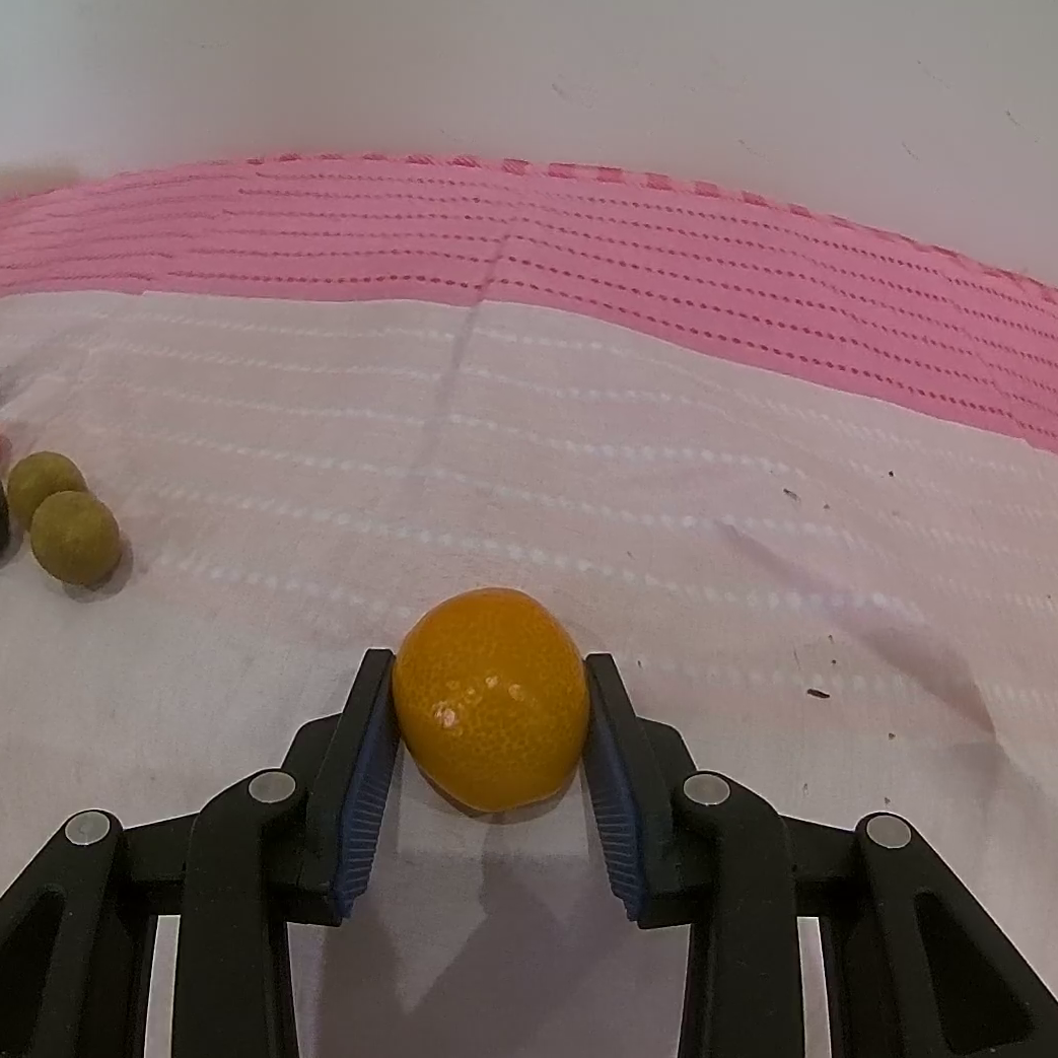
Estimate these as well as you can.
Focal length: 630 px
The width of the orange seen at (491, 697) is 3.4 cm.
The orange seen at (491, 697) and the tan round fruit seen at (74, 527) are 10.6 cm apart.
As for the tan round fruit seen at (74, 527) and the orange seen at (491, 697), the farther away is the tan round fruit.
